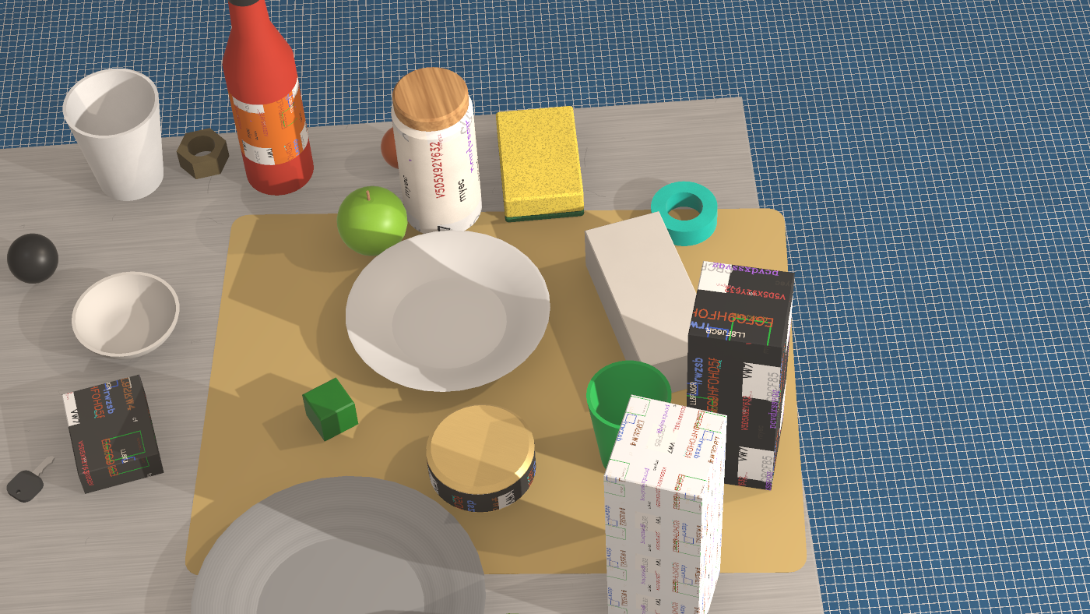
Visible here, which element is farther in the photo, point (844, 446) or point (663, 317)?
point (844, 446)

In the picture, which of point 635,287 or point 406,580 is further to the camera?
point 635,287

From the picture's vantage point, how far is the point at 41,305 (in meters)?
1.859

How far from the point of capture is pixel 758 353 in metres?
1.579

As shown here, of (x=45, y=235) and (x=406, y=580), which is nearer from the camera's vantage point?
(x=406, y=580)

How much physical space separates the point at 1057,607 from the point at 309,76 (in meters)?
1.324

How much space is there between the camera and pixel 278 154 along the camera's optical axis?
1885 mm

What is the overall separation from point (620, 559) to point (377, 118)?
5.509ft

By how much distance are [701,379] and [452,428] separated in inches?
8.57

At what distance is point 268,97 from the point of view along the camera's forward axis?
1830 millimetres

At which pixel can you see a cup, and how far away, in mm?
(115,113), 1927 mm

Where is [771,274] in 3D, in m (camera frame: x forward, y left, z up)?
(1.609, -0.166, 0.024)

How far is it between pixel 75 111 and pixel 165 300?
191 mm

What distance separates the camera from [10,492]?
173.7 cm

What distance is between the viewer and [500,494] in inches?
66.62

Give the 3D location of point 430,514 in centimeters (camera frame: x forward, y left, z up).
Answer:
(169.3, 8.8, -16.0)

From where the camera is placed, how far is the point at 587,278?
6.081 feet

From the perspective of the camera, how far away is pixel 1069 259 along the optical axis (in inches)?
115.82
